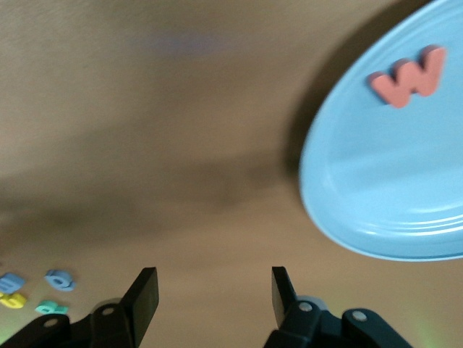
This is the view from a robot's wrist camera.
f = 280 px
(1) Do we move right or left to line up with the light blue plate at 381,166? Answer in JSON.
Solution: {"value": "right"}
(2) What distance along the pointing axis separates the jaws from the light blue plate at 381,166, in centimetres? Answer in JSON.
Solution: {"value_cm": 3.6}
